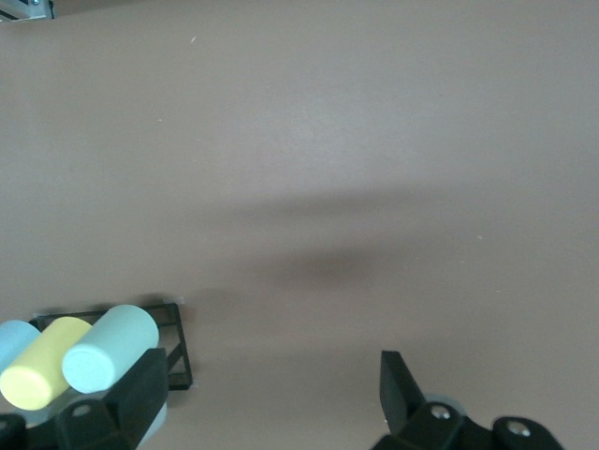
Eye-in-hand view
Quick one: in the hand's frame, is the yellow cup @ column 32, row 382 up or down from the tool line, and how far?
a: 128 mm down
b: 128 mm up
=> a: 128 mm down
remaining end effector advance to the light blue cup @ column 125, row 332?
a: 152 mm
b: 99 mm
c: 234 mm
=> c: 234 mm
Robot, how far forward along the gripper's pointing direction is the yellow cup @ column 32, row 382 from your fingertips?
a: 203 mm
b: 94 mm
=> a: 203 mm
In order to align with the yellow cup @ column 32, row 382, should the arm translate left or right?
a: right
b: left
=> b: left
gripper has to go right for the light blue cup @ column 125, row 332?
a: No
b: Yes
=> a: No
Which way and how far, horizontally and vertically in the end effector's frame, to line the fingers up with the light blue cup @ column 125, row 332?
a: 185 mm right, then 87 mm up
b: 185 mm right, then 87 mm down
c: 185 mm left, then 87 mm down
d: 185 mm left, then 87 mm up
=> c: 185 mm left, then 87 mm down
